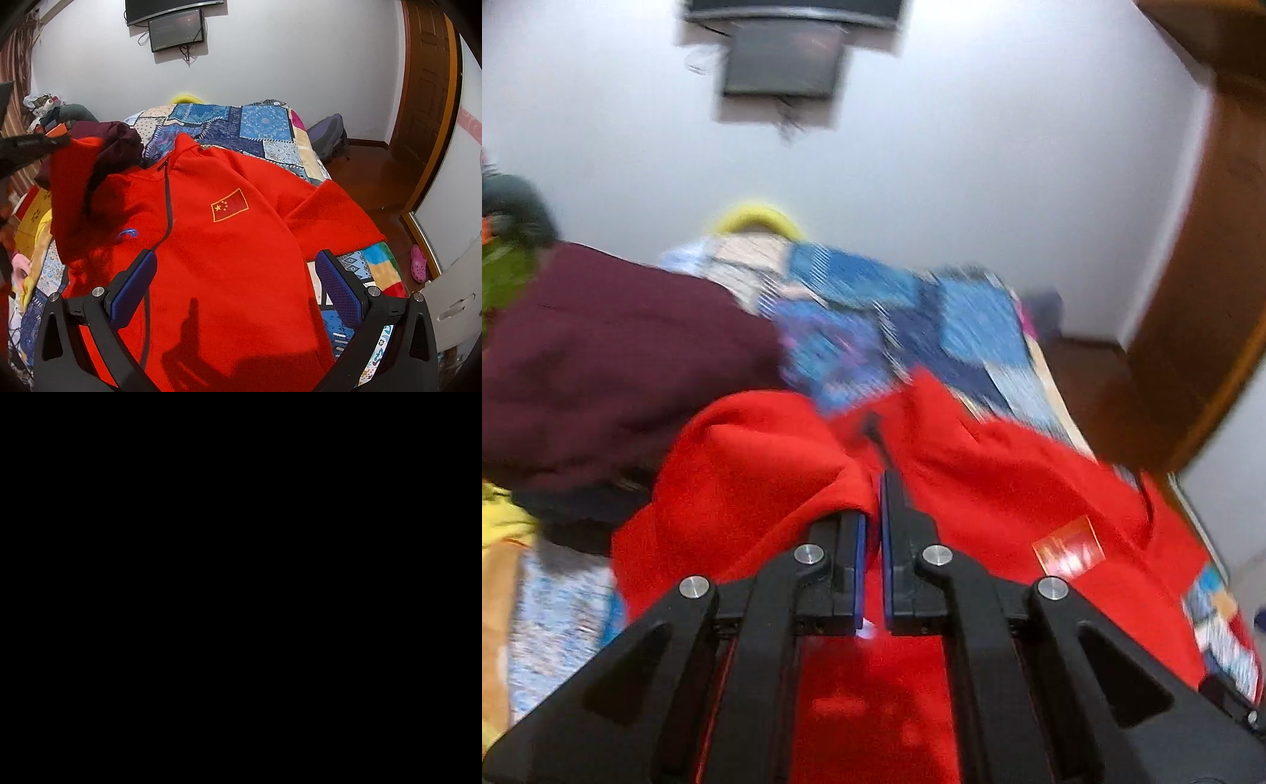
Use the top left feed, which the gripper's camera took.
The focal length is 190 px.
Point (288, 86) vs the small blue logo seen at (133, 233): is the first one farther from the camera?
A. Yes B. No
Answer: A
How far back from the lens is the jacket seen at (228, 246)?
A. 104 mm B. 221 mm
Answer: B
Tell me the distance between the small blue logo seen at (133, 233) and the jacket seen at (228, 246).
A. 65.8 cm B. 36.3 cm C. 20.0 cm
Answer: C
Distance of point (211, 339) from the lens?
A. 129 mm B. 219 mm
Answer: A
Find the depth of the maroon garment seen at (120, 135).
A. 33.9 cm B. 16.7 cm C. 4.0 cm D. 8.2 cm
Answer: A
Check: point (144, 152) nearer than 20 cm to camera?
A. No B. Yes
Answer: A
